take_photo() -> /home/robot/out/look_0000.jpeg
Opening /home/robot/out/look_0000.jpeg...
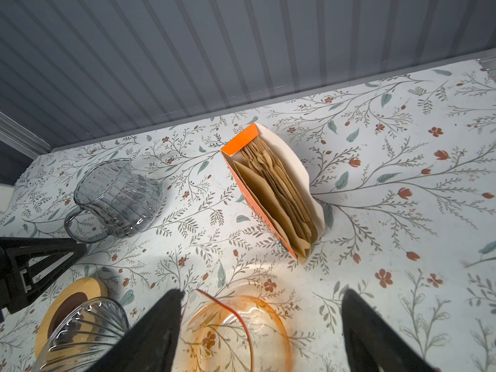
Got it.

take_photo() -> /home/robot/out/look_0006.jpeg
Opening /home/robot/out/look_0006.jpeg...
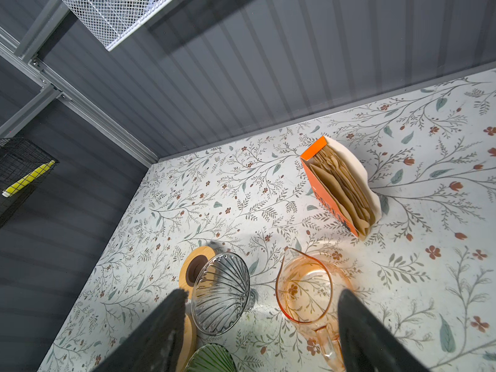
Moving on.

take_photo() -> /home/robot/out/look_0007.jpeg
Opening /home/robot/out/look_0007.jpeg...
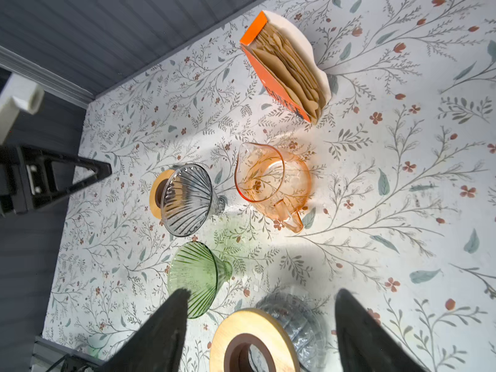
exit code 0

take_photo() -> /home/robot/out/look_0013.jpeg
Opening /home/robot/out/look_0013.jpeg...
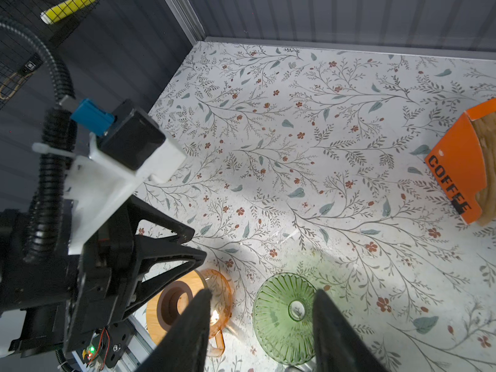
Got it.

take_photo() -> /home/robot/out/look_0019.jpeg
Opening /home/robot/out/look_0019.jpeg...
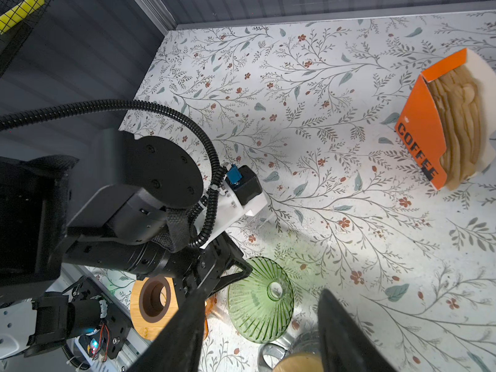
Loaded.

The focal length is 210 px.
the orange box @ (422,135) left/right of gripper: right
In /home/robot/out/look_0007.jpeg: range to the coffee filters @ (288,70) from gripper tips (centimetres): 28.8
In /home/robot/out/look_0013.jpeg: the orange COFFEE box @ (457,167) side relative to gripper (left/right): right
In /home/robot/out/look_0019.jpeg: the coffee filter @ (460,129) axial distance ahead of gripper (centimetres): 17.9
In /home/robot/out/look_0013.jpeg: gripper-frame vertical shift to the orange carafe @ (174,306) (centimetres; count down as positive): 21.4
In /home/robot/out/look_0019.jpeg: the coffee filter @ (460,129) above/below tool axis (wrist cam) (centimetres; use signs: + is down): -2.9
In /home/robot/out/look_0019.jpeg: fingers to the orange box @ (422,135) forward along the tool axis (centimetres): 21.1
